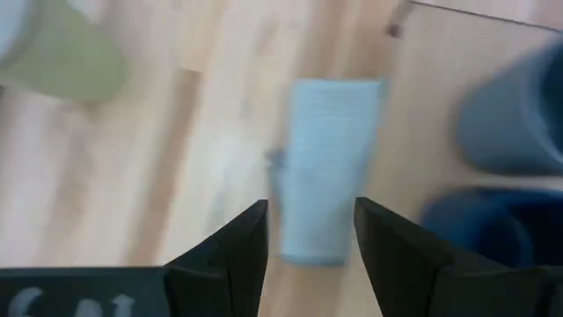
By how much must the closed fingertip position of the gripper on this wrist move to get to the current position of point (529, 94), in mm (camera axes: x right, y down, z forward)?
(128, -57, 50)

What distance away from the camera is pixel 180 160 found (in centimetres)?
29.6

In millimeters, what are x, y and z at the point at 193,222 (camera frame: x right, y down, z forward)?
(-93, 63, 291)

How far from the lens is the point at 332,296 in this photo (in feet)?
0.912

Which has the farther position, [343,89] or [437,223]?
[343,89]

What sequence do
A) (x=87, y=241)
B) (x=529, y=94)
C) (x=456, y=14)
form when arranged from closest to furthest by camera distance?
(x=529, y=94) → (x=456, y=14) → (x=87, y=241)

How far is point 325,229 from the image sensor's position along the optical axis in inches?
9.87

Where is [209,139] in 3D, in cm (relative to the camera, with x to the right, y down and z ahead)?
(-7.7, -2.2, 29.6)

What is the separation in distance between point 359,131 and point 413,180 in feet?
0.205

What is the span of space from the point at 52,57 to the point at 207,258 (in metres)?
0.233

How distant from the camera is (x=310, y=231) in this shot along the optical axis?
0.250 meters

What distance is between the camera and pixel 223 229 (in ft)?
0.259

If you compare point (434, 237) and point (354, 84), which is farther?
point (354, 84)

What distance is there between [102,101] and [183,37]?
0.111 meters

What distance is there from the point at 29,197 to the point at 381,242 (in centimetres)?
37.3

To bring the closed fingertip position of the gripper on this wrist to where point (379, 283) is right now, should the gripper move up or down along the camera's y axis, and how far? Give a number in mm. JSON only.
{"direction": "down", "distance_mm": 18}

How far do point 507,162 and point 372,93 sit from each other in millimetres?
114

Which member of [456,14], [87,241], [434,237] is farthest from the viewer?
[87,241]

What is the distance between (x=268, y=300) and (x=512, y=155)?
23.8 centimetres

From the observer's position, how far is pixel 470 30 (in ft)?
0.800

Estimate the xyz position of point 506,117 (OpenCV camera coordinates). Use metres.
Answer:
(0.138, -0.027, 0.176)

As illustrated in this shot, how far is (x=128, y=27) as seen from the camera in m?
0.310

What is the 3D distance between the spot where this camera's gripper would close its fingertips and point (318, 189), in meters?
0.148

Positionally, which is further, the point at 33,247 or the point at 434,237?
the point at 33,247

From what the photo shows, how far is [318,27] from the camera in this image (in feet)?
0.978

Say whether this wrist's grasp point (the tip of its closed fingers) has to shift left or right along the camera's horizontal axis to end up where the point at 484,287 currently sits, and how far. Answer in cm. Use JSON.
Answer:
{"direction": "right", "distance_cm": 2.2}

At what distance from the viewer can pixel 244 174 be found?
0.291m
